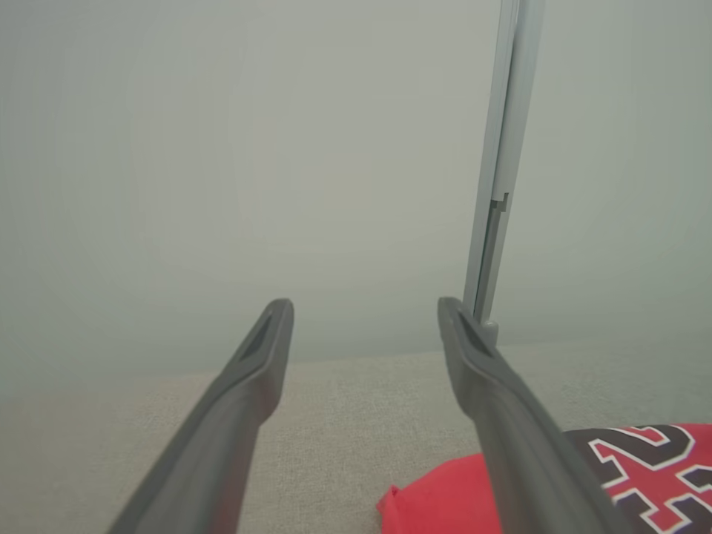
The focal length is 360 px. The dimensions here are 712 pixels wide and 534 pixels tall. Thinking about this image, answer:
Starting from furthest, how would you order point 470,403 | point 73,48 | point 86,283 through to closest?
point 86,283
point 73,48
point 470,403

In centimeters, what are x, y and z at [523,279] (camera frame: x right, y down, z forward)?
(34.0, 2.6, 72.5)

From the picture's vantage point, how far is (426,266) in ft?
2.204

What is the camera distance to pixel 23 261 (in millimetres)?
547

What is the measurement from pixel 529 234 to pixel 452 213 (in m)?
0.172

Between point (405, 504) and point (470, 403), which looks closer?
point (470, 403)

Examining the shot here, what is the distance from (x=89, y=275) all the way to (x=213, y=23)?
412 mm

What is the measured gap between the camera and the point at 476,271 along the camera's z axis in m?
0.700

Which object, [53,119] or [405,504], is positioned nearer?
[405,504]

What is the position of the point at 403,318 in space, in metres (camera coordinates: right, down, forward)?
(0.091, 0.100, 0.702)

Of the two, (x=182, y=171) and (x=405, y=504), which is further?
(x=182, y=171)

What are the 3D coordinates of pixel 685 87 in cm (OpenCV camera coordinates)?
(59.9, -32.8, 62.7)

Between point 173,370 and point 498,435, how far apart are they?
694 mm

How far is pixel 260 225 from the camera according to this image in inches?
23.44

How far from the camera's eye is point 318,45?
525 millimetres

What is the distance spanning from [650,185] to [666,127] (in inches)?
4.22

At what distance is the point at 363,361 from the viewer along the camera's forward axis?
16.04 inches

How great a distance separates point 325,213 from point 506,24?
40.4 centimetres

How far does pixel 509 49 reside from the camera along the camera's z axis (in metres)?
0.571

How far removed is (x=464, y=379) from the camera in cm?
8.2

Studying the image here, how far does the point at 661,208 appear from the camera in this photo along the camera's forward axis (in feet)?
2.320

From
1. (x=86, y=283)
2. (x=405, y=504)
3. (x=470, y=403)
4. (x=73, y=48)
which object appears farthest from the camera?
(x=86, y=283)

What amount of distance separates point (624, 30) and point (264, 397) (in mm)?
803
